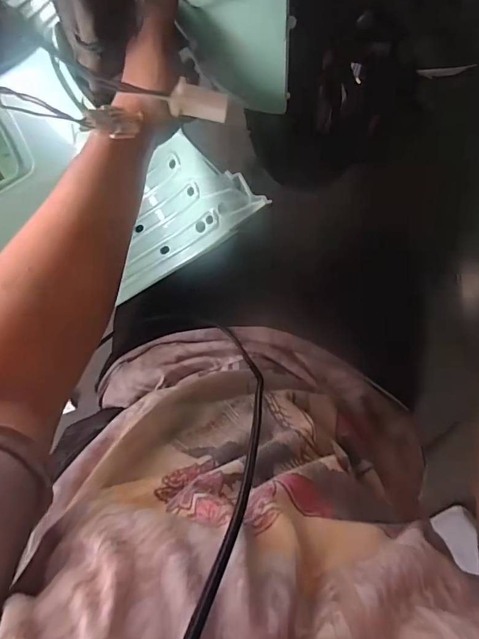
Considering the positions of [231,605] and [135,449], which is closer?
[231,605]

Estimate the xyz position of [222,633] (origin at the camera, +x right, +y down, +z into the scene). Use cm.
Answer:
(-0.4, 11.8, 20.1)

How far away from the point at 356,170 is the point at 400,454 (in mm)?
509

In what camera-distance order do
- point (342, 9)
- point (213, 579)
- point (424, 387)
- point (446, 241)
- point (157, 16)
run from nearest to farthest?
1. point (213, 579)
2. point (157, 16)
3. point (342, 9)
4. point (424, 387)
5. point (446, 241)

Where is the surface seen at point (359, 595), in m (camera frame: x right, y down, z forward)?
(0.058, 0.121, 0.223)

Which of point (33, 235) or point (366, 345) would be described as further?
point (366, 345)

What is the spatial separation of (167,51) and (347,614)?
1.186 ft

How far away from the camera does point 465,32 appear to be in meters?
0.653

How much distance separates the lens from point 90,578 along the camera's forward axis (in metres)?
0.223

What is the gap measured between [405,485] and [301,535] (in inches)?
7.16

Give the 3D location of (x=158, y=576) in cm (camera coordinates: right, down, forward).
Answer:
(-3.2, 10.5, 21.8)

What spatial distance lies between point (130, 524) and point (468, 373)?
62.6cm

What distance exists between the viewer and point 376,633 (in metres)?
0.215

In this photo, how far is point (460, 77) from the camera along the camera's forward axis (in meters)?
0.712

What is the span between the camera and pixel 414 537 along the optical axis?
27.1 cm

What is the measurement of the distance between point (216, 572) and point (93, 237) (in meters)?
0.213

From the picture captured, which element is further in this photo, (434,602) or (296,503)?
(296,503)

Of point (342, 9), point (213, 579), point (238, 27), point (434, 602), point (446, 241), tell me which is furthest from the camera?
point (446, 241)

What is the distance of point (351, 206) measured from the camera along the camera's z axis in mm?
773

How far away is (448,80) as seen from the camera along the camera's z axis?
2.385 ft

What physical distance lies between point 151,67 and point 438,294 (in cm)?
60.8

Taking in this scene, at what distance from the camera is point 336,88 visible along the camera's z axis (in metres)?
0.565

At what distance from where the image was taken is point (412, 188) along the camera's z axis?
2.808ft
